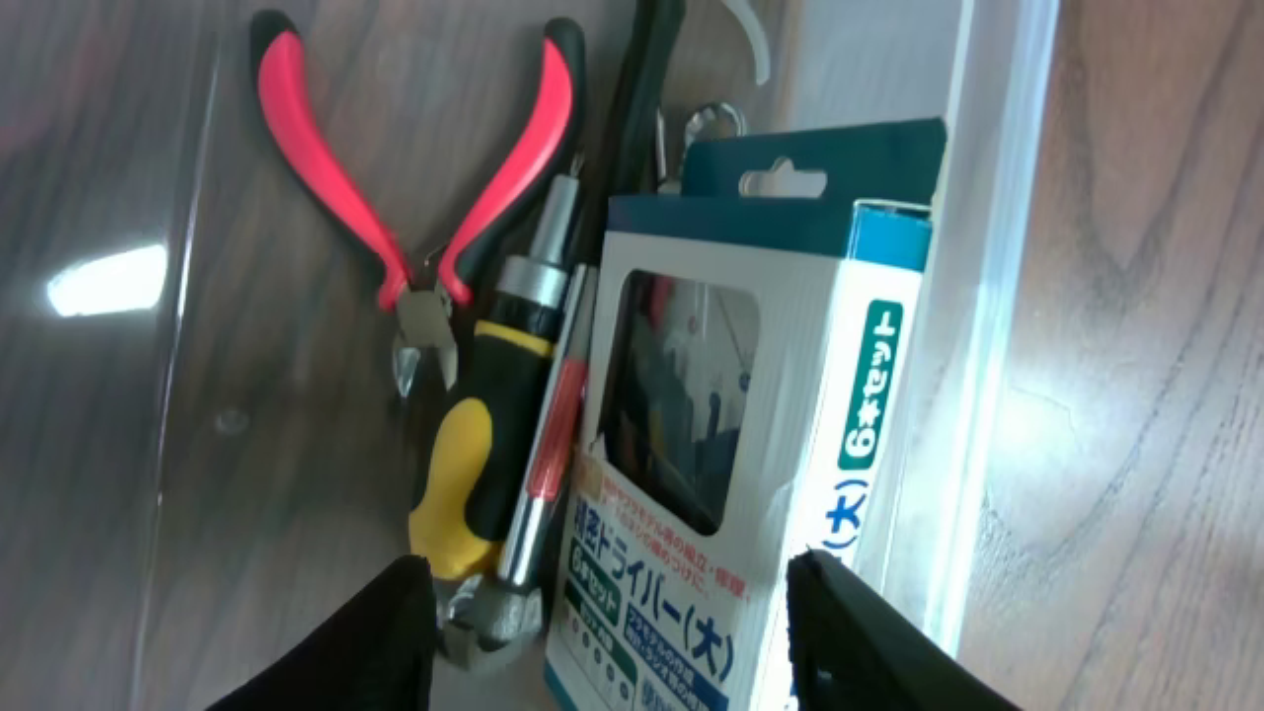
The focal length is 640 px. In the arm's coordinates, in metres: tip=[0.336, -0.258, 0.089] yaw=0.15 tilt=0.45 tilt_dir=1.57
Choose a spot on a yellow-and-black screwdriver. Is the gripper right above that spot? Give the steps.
Yellow-and-black screwdriver: pixel (480, 447)
Where the gripper would land: (608, 466)
Offset right in the picture ≈ -0.031 m
Offset up in the picture ≈ 0.012 m
Picture right, in the arm's axes = (cos(yaw), sin(yaw)) = (cos(0.15), sin(0.15)) = (0.989, 0.149)
Picture up, in the arm's axes = (-sin(yaw), cos(yaw)) = (-0.149, 0.989)
Move = offset right × picture right + offset up × picture up = -0.031 × (0.989, 0.149) + 0.012 × (-0.149, 0.989) = (-0.032, 0.007) m
Goal = tip + move = (0.336, -0.258) + (-0.032, 0.007) = (0.304, -0.251) m
Length of the move = √((-0.032)² + 0.007²) = 0.033 m
Lined up (within 0.02 m)? 0.033 ≥ 0.02, so no
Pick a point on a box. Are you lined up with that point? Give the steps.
Box: pixel (731, 504)
Where the gripper would land: (608, 466)
Offset right in the picture ≈ 0.018 m
Offset up in the picture ≈ 0.008 m (measured in the arm's xy plane; from this camera angle, the point appears below the landing spot)
Picture right, in the arm's axes = (cos(yaw), sin(yaw)) = (cos(0.15), sin(0.15)) = (0.989, 0.149)
Picture up, in the arm's axes = (-sin(yaw), cos(yaw)) = (-0.149, 0.989)
Move = offset right × picture right + offset up × picture up = 0.018 × (0.989, 0.149) + 0.008 × (-0.149, 0.989) = (0.017, 0.011) m
Goal = tip + move = (0.336, -0.258) + (0.017, 0.011) = (0.353, -0.247) m
Length of the move = √(0.017² + 0.011²) = 0.02025 m
Lined up (within 0.02 m)? 0.02025 ≥ 0.02, so no
